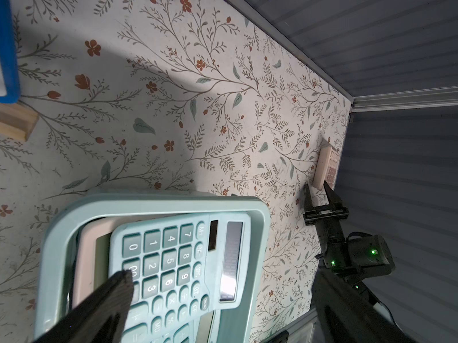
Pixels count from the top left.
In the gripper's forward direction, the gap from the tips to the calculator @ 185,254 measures 0.07 m.
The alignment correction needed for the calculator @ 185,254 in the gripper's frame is 0.03 m to the left and 0.07 m down.
